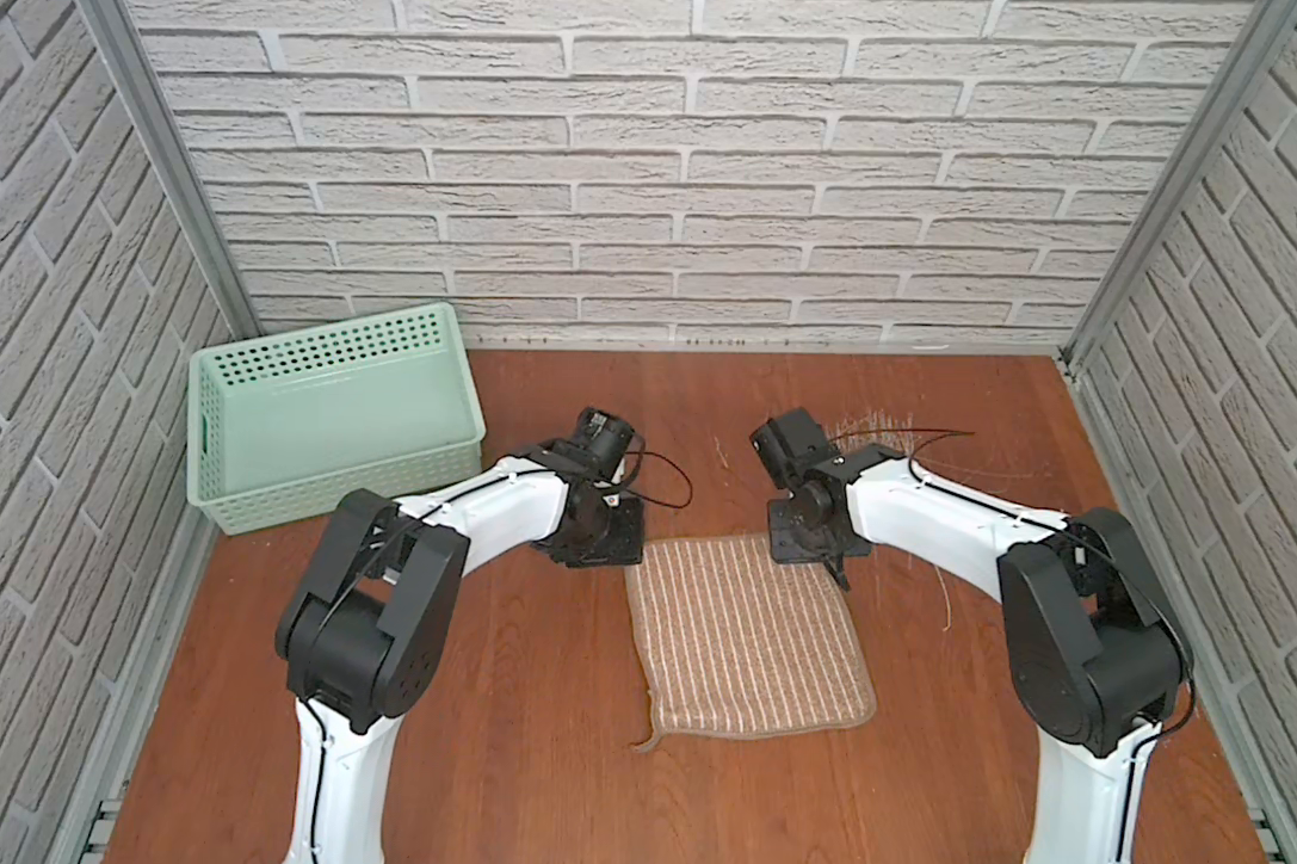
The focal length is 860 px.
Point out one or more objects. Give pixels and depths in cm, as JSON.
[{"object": "mint green perforated plastic basket", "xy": [270, 427], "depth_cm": 115.8}]
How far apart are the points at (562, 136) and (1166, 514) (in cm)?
88.0
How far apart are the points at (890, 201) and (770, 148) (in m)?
0.176
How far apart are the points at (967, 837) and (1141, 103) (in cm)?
82.1
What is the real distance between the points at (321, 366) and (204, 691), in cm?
45.0
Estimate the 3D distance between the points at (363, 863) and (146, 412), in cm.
60.9
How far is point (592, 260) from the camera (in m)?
1.160
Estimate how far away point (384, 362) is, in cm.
120.3
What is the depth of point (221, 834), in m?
0.823
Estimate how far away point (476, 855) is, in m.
0.818
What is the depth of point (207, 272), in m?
1.124
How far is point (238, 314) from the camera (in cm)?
119.3
